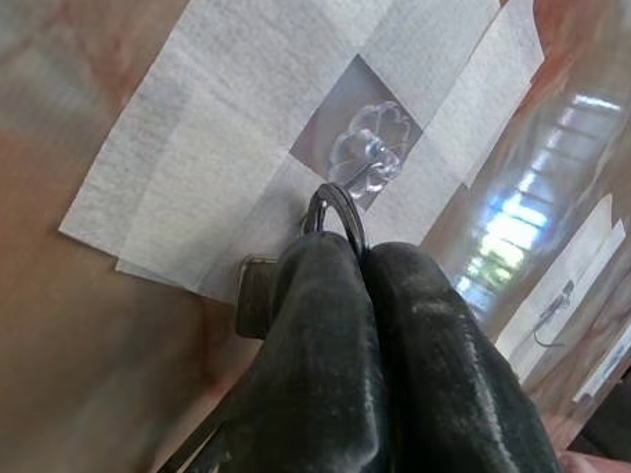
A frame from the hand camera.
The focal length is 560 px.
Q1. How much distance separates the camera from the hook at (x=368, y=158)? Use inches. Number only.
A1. 5.0

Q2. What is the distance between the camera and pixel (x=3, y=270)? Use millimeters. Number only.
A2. 84

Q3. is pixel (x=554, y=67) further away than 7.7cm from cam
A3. Yep

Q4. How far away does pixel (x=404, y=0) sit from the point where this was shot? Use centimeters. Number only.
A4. 10.8

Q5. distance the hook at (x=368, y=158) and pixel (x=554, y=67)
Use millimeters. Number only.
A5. 72

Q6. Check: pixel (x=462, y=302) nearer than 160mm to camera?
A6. Yep

